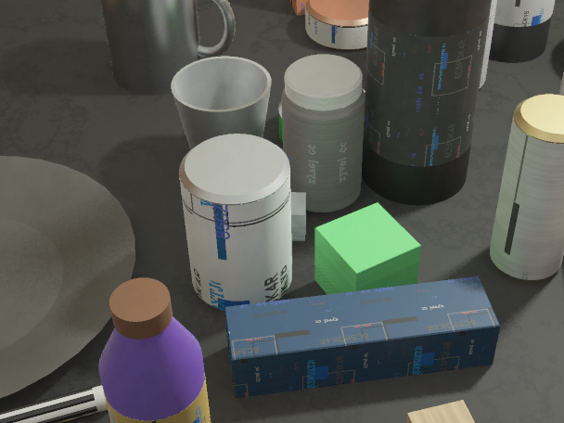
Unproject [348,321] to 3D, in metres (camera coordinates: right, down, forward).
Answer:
(0.043, 0.071, 0.596)

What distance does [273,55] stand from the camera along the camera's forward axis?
0.918 m

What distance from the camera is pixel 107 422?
1.933ft

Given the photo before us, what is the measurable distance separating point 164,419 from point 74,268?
0.237 meters

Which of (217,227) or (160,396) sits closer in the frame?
(160,396)

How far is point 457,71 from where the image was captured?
2.175 feet

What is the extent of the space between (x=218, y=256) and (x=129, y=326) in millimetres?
175

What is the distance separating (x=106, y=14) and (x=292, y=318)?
14.98 inches

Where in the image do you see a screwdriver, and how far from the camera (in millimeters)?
(47, 413), 577 millimeters

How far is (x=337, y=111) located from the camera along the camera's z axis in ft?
2.202

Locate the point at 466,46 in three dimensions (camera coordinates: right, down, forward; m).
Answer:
(0.131, -0.117, 0.652)

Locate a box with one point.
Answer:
(360, 336)

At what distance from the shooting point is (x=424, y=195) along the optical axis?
0.735 m

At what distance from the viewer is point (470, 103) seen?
2.280 feet

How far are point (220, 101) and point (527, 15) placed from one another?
0.306 m

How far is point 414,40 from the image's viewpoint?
64.4 centimetres

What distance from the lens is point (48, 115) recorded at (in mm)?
848
